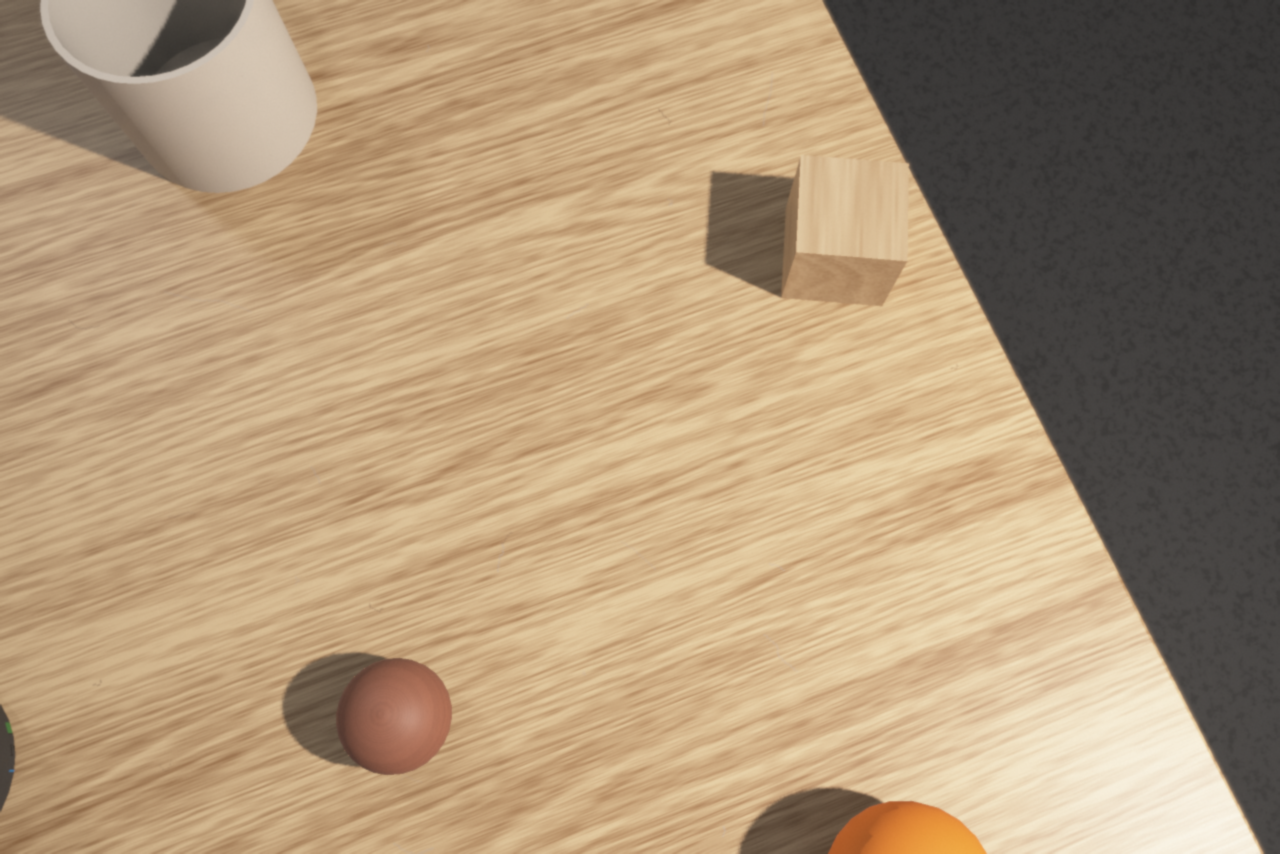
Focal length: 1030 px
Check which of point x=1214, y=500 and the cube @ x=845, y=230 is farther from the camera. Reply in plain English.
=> Depth comparison of point x=1214, y=500 and the cube @ x=845, y=230: the farther is point x=1214, y=500.
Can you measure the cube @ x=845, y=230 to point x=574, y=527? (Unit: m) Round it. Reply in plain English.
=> The estimated distance from point x=574, y=527 to the cube @ x=845, y=230 is 0.17 metres.
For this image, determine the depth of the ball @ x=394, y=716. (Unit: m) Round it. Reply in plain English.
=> By my estimate, the ball @ x=394, y=716 is 0.37 metres from the camera.
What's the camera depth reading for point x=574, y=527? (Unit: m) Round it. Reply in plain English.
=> By my estimate, point x=574, y=527 is 0.43 metres from the camera.
